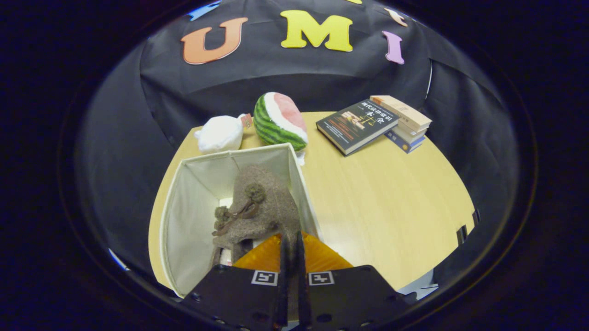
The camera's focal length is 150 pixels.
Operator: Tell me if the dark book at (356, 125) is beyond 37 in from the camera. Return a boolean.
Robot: False
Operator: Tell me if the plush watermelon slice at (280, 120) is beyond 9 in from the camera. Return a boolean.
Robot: True
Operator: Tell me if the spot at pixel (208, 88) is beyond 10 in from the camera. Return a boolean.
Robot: True
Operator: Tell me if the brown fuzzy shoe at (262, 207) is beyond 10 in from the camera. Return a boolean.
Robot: False
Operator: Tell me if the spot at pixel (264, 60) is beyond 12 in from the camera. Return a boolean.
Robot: True
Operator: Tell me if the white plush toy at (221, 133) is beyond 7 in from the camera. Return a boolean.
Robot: True
